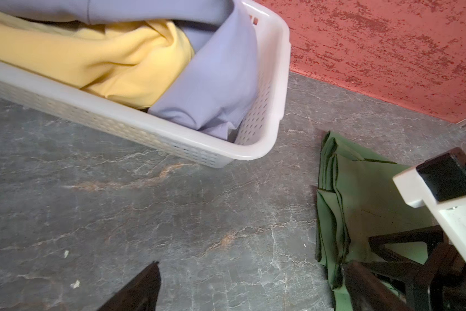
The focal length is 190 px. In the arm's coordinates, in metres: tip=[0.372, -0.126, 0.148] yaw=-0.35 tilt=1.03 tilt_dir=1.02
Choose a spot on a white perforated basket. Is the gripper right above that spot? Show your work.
White perforated basket: pixel (274, 86)
Where the gripper would land: (213, 277)
Gap right in the picture ≈ 0.036 m
Gap up in the picture ≈ 0.182 m
Picture right, in the arm's axes = (cos(yaw), sin(yaw)) = (cos(-0.35), sin(-0.35)) = (0.939, -0.343)
Picture up, in the arm's axes = (-sin(yaw), cos(yaw)) = (0.343, 0.939)
Move = gap right · picture right + gap up · picture up = 0.036 · (0.939, -0.343) + 0.182 · (0.343, 0.939) = (0.096, 0.159) m
New position = tip + move = (0.372, -0.126) + (0.096, 0.159) = (0.468, 0.033) m
Length of the move = √(0.096² + 0.159²) = 0.186 m
Lined up (within 0.02 m)? 0.186 ≥ 0.02, so no
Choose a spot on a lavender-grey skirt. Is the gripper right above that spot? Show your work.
Lavender-grey skirt: pixel (219, 86)
Where the gripper would land: (213, 277)
Gap right in the picture ≈ -0.029 m (as if seen from straight overhead; perspective puts the point's pixel right of the landing spot)
Gap up in the picture ≈ 0.143 m
Picture right, in the arm's axes = (cos(yaw), sin(yaw)) = (cos(-0.35), sin(-0.35)) = (0.939, -0.343)
Picture up, in the arm's axes = (-sin(yaw), cos(yaw)) = (0.343, 0.939)
Move = gap right · picture right + gap up · picture up = -0.029 · (0.939, -0.343) + 0.143 · (0.343, 0.939) = (0.022, 0.144) m
New position = tip + move = (0.372, -0.126) + (0.022, 0.144) = (0.394, 0.018) m
Length of the move = √(0.022² + 0.144²) = 0.146 m
Lined up (within 0.02 m)? 0.146 ≥ 0.02, so no
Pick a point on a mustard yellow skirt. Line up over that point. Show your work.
Mustard yellow skirt: pixel (103, 58)
Where the gripper would land: (213, 277)
Gap right in the picture ≈ -0.123 m
Gap up in the picture ≈ 0.145 m
Picture right, in the arm's axes = (cos(yaw), sin(yaw)) = (cos(-0.35), sin(-0.35)) = (0.939, -0.343)
Picture up, in the arm's axes = (-sin(yaw), cos(yaw)) = (0.343, 0.939)
Move = gap right · picture right + gap up · picture up = -0.123 · (0.939, -0.343) + 0.145 · (0.343, 0.939) = (-0.066, 0.178) m
New position = tip + move = (0.372, -0.126) + (-0.066, 0.178) = (0.306, 0.052) m
Length of the move = √((-0.066)² + 0.178²) = 0.190 m
Lined up already (within 0.02 m)? 0.190 ≥ 0.02, so no
